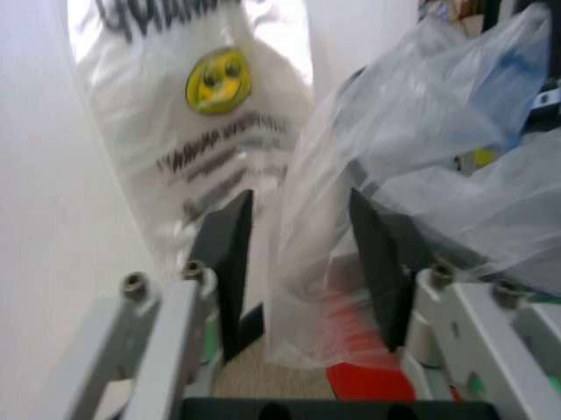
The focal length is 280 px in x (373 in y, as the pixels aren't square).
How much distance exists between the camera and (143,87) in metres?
0.33

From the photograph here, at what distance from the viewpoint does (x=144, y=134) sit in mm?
347

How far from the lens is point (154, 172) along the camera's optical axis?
369 millimetres

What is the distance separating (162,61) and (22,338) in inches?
11.79

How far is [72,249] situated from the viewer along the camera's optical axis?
0.34 m

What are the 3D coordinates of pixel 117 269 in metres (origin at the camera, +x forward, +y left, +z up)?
(0.377, 0.215, -0.058)

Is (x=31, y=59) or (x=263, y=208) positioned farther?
(x=263, y=208)

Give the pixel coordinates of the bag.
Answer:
(306, 227)

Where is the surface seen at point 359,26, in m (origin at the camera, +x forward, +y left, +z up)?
(0.527, -0.150, 0.259)

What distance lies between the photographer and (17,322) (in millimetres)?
331

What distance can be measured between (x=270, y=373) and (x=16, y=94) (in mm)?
449

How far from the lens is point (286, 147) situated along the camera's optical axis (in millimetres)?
400

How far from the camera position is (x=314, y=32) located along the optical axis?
0.47 metres

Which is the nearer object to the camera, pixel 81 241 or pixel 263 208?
pixel 81 241

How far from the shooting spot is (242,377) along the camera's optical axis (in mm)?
502

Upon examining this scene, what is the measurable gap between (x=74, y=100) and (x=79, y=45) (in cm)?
4.5

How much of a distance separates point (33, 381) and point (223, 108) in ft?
1.17

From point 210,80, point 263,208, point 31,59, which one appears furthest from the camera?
point 263,208
